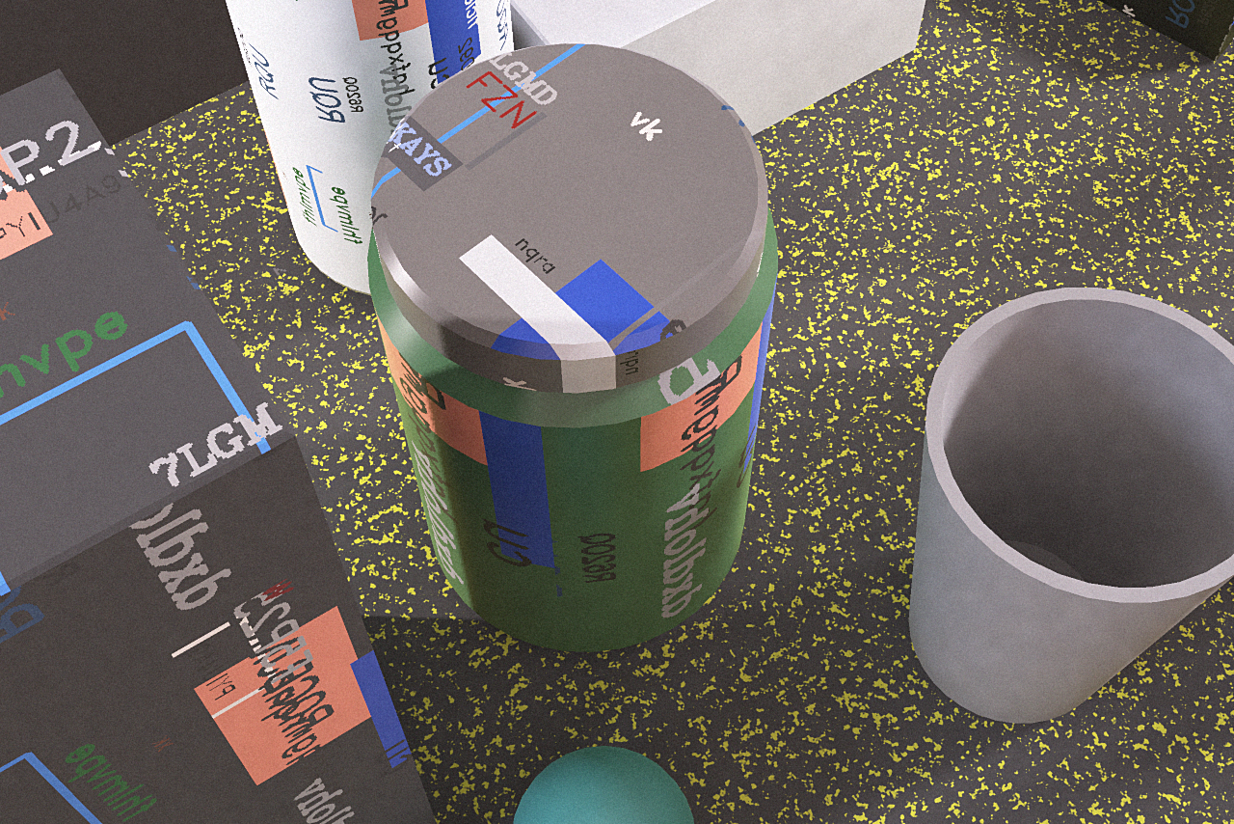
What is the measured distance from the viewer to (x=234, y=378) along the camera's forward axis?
20.5cm

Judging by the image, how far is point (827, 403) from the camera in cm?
43.0

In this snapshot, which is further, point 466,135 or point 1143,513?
point 1143,513

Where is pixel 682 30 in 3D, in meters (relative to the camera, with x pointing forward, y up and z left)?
(0.416, 0.097, -0.017)

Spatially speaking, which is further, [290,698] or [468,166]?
[468,166]

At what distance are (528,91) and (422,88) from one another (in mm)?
72

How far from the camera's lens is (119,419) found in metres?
0.202

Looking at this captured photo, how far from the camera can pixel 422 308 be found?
0.942ft

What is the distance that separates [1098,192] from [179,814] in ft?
1.033

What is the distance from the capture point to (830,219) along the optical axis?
46.0cm

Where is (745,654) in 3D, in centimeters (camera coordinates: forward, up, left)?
(39.5, -5.9, -3.1)

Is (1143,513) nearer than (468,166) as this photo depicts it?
No

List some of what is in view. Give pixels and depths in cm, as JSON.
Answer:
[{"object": "cup", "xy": [1074, 488], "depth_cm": 38.2}]

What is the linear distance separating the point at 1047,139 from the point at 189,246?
248 mm

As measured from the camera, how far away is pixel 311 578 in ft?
0.760

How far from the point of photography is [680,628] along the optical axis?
15.68 inches

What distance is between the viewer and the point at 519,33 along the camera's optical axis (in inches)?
16.55

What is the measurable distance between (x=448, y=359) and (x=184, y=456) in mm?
103
